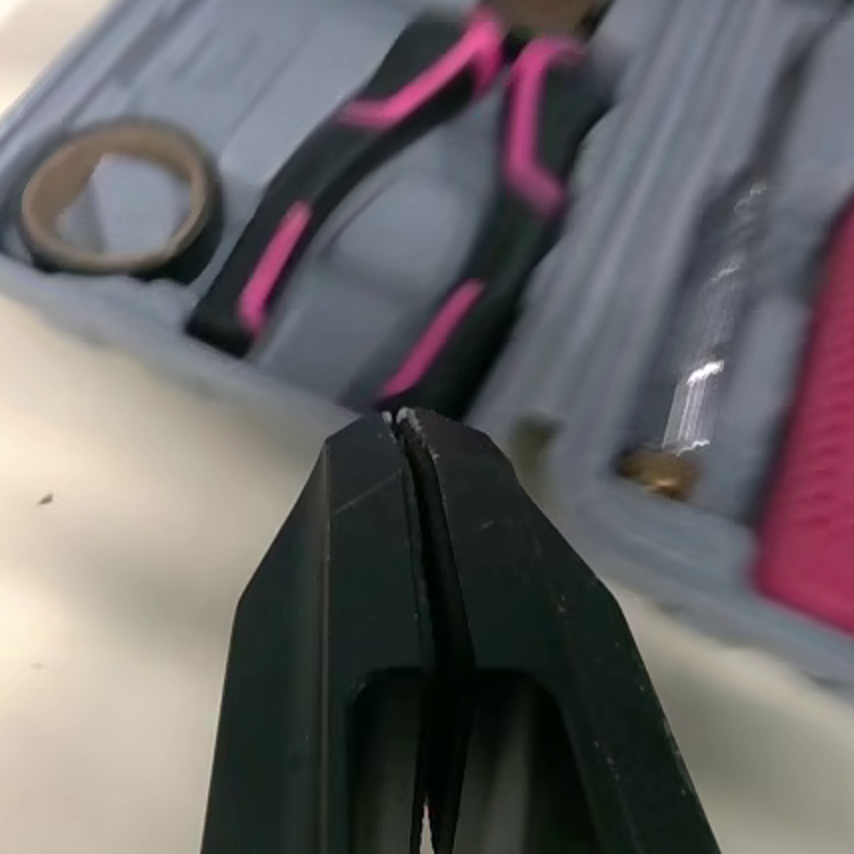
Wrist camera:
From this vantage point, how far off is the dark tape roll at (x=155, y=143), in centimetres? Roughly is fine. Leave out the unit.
17
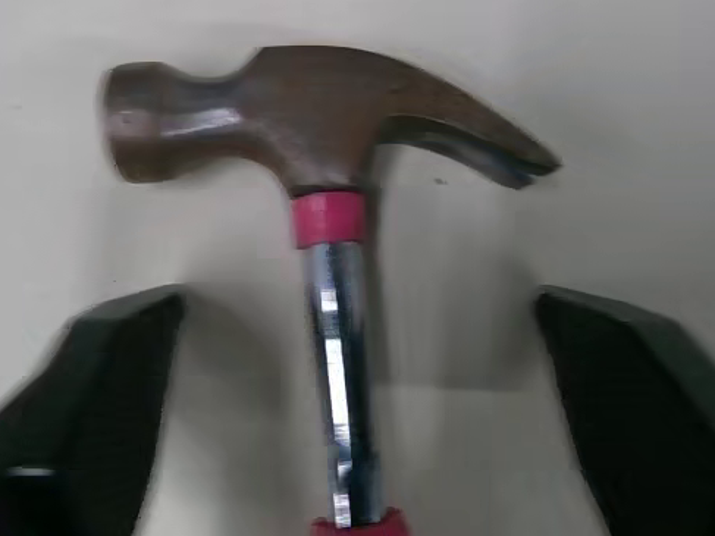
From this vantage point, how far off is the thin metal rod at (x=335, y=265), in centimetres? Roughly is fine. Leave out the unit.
9
